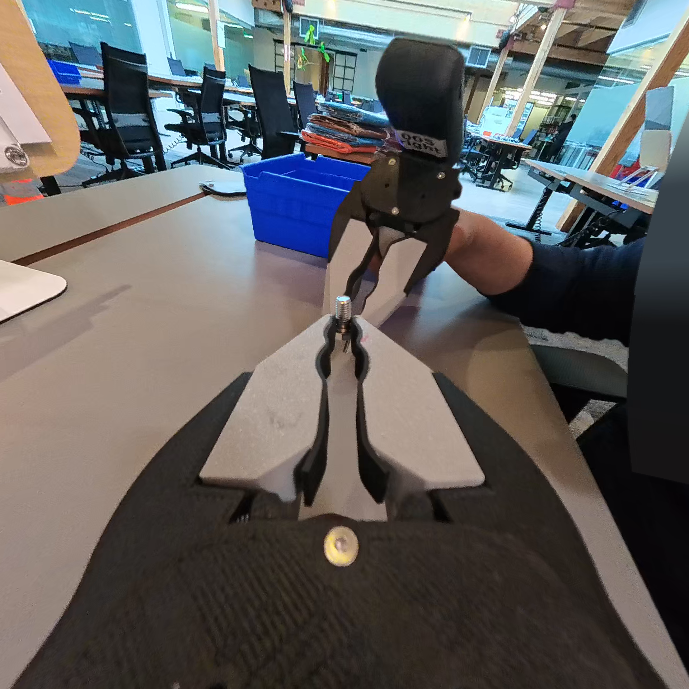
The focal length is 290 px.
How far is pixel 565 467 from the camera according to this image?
224 millimetres

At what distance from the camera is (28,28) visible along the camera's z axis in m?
0.229

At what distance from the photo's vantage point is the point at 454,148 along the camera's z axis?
20.4 centimetres

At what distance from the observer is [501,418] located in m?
0.252

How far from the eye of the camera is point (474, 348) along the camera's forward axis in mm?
325

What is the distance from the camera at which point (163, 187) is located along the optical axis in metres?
0.601

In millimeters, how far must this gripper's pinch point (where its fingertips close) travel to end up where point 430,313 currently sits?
245

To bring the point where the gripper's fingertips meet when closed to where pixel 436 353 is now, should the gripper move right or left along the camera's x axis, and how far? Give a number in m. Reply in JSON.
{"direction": "right", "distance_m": 0.099}

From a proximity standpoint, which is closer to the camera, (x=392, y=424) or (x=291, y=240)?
(x=392, y=424)

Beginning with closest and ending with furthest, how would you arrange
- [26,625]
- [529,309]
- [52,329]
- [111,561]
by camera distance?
[111,561], [26,625], [52,329], [529,309]

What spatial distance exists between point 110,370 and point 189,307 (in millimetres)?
100

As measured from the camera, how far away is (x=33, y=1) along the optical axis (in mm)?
3962

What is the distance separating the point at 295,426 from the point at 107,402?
8.29 inches

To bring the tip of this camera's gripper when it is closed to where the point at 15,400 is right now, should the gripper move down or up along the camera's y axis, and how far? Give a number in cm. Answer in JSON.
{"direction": "down", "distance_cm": 5.4}

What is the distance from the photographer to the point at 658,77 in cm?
279.9

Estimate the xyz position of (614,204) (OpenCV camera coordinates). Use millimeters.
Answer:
(1903, -986, 2035)

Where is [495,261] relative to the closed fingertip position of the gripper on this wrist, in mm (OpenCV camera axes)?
(173, -80, 178)

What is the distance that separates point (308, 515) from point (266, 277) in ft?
0.963

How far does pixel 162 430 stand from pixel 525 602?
222mm

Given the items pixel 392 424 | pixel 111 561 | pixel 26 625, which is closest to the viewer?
pixel 111 561

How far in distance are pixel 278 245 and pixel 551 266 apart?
0.374 metres

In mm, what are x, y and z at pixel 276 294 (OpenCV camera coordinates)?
(-83, -61, 353)

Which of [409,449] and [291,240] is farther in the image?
[291,240]

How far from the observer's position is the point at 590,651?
3.9cm

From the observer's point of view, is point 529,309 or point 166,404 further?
point 529,309

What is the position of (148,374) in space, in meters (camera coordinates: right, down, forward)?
(-0.160, 0.025, 0.235)

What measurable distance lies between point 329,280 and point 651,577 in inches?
13.13
